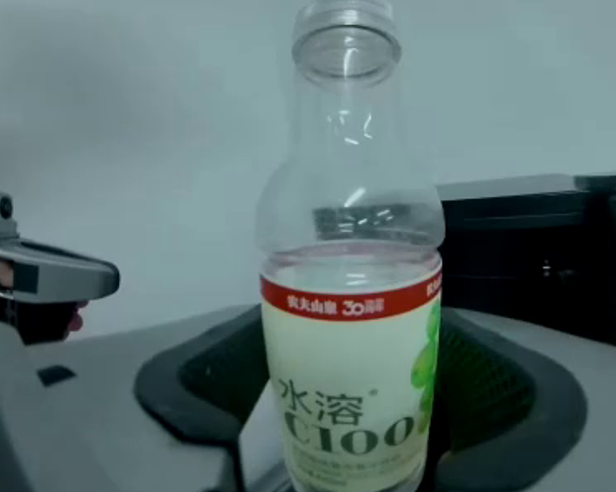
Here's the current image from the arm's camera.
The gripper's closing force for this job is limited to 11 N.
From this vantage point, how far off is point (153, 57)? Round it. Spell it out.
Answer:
eighteen inches
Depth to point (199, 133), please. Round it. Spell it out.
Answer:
twenty-two inches
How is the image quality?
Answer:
The image is somewhat soft and blurry, with a cool greenish-blue tint and bright reflections on the plastic.
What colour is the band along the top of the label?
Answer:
Red
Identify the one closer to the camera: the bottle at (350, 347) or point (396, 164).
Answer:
the bottle at (350, 347)
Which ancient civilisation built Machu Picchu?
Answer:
The Inca
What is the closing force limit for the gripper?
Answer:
11 N
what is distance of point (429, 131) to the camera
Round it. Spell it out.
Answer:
twenty inches
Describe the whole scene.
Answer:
A clear plastic bottle with a printed label stands upright in the middle of the view, in front of a dark, mesh-like object on a pale surface. A grey and black device with what looks like fingertips beside it is at the left edge, and a dark boxy object is at the right. The background is a plain pale wall.
